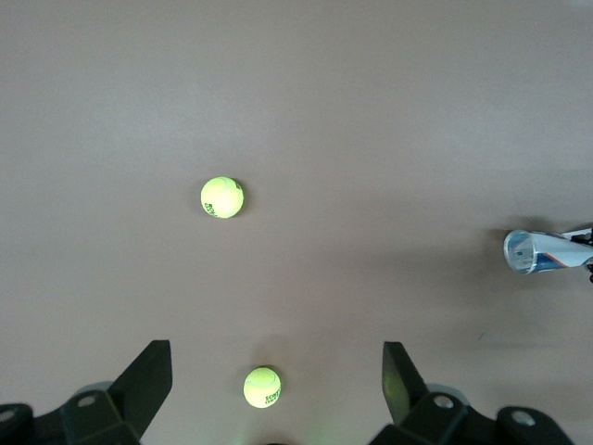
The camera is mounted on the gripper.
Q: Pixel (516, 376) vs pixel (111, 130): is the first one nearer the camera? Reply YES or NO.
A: NO
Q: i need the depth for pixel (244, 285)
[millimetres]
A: 657
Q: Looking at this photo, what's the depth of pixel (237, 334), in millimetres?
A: 675
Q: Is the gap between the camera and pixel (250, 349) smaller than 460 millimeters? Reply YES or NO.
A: NO
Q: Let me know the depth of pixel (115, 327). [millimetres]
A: 670
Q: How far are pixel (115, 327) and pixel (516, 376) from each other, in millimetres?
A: 780
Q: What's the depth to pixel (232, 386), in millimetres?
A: 696
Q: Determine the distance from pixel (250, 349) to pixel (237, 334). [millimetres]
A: 40
